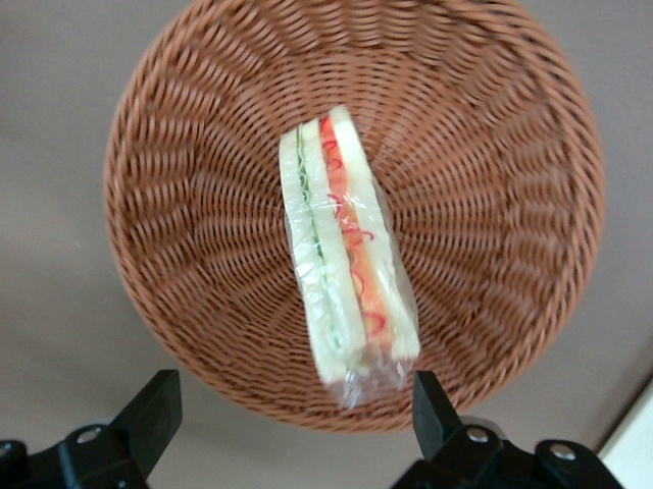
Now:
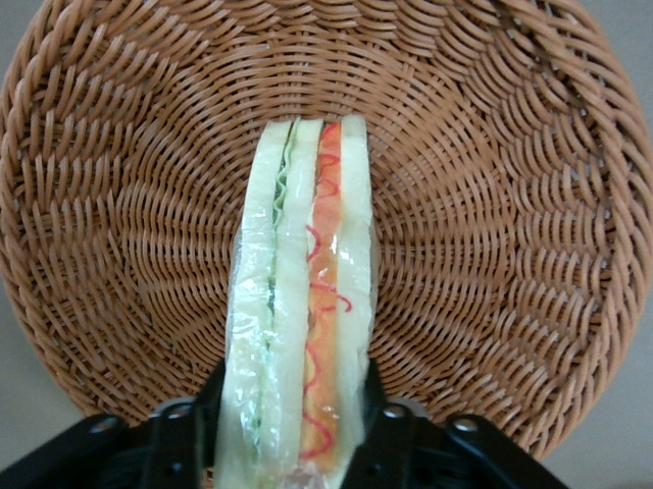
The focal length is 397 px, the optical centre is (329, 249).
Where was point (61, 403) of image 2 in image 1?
[204, 412]
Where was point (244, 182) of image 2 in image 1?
[280, 187]
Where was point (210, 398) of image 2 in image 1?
on the gripper
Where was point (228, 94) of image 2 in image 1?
[246, 128]
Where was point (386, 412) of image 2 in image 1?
on the gripper
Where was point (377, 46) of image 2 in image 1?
[338, 51]
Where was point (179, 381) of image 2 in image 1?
[286, 356]
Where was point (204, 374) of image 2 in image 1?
[303, 345]
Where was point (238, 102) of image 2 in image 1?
[255, 131]
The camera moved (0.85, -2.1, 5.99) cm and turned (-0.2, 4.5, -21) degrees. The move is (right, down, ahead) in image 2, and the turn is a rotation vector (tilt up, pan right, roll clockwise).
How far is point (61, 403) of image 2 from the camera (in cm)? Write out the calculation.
Same point in image 1: (204, 412)
Lens distortion: small
Corrected for the turn = (204, 412) rotated by (0.2, -4.5, 21) degrees = (117, 353)
Disparity in x = 117 - 61 = 56 px
Pixels from centre = 117 - 329 = -212 px
Depth = (focal length · move right - pixels from centre · move ahead) / disparity = (397 · 0.85 - (-212) · 5.99) / 56 = (337.45 - (-1269.88)) / 56 = 1607.33 / 56 = 28.7 cm
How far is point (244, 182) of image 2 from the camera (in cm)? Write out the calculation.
Same point in image 1: (280, 187)
Lens distortion: small
Corrected for the turn = (280, 187) rotated by (0.2, -4.5, 21) degrees = (275, 166)
Disparity in x = 275 - 244 = 31 px
Pixels from centre = 275 - 329 = -54 px
Depth = (focal length · move right - pixels from centre · move ahead) / disparity = (397 · 0.85 - (-54) · 5.99) / 31 = (337.45 - (-323.46)) / 31 = 660.91 / 31 = 21.3 cm
